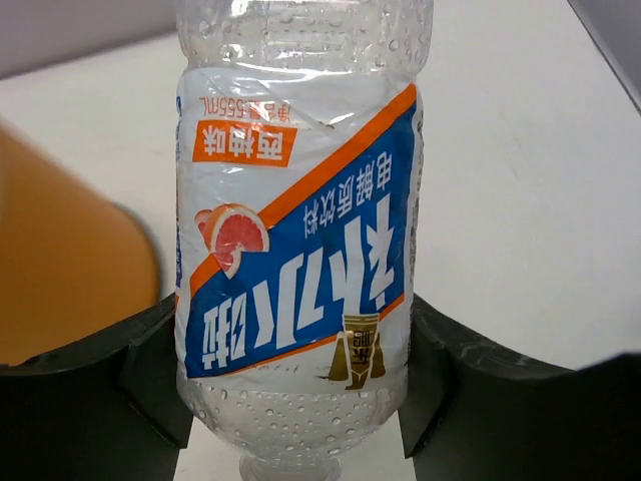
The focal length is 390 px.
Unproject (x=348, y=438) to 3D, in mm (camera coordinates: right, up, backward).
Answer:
(8, -45, -91)

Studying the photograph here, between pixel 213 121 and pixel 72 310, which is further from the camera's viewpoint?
pixel 72 310

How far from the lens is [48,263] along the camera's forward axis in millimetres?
242

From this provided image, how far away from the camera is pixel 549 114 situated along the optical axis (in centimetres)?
50.4

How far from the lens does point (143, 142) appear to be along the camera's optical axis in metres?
0.489

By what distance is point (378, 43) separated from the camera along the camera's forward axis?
0.081 m

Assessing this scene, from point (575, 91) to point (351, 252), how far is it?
0.585 metres

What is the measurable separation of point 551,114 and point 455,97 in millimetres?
125

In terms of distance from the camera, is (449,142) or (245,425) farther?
(449,142)

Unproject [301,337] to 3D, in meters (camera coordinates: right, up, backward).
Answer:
(-0.002, -0.020, -0.084)

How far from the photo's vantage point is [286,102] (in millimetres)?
78

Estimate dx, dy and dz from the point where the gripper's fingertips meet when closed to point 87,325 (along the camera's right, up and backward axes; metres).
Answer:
(-0.167, -0.045, -0.150)

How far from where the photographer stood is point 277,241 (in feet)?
0.265

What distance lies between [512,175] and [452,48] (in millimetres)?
197

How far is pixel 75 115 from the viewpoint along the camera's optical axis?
498 mm

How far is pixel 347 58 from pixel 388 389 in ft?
0.243

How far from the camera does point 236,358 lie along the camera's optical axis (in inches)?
3.32

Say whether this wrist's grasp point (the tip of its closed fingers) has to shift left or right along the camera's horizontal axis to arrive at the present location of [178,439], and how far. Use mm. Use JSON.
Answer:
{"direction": "left", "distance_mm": 32}

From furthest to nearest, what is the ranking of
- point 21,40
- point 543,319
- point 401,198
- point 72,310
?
point 21,40 → point 543,319 → point 72,310 → point 401,198

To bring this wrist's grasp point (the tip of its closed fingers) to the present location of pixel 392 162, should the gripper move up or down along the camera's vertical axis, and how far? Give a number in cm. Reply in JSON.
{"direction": "up", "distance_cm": 3.4}

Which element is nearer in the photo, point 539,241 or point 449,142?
point 539,241

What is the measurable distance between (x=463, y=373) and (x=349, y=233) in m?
0.034

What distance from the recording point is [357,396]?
0.088 metres

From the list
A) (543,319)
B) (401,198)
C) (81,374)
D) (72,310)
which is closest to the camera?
(81,374)

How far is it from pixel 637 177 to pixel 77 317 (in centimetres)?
61.9

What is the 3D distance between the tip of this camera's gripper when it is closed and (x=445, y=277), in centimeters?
33.3

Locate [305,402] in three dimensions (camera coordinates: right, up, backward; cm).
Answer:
(-0.2, -3.5, -8.6)
